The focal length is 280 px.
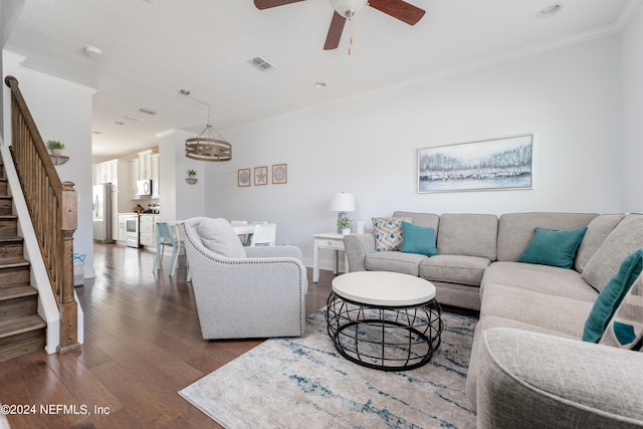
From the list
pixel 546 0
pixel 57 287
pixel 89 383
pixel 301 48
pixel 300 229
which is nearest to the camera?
pixel 89 383

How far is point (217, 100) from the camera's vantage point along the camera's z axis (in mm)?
4320

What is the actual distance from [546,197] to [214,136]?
18.4ft

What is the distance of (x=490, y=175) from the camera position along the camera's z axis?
3.17 metres

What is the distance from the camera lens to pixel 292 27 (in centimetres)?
260

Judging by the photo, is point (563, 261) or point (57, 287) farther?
point (563, 261)

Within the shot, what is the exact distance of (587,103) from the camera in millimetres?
2742

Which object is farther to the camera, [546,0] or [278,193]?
[278,193]

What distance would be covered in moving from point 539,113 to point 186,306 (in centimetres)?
410

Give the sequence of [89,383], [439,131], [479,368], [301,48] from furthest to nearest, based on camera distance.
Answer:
[439,131]
[301,48]
[89,383]
[479,368]

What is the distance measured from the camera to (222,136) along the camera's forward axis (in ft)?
19.3

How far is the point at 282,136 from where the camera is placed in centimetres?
492

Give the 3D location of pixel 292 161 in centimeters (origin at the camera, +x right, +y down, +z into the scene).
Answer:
(-49, -91, 478)

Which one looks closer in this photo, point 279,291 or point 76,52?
point 279,291

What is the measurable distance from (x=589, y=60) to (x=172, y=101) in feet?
16.9

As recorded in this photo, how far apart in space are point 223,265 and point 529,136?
10.8ft

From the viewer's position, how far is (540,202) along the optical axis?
2951 millimetres

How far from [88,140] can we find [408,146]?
432cm

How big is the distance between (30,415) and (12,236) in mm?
1773

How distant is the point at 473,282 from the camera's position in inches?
95.4

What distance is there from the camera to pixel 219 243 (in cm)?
206

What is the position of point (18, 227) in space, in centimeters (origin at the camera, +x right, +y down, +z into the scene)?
(-255, 11, 237)

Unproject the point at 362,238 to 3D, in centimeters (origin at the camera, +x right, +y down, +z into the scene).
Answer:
(45, 27, 309)
